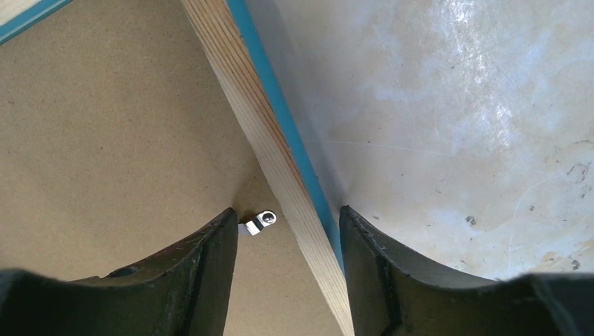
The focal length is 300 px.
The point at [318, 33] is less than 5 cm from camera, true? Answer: No.
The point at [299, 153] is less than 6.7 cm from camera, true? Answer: No.
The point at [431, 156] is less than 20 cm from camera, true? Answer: Yes.
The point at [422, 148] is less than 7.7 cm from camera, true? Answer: No.
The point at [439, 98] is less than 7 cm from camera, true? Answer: No.
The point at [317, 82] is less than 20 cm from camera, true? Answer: Yes.
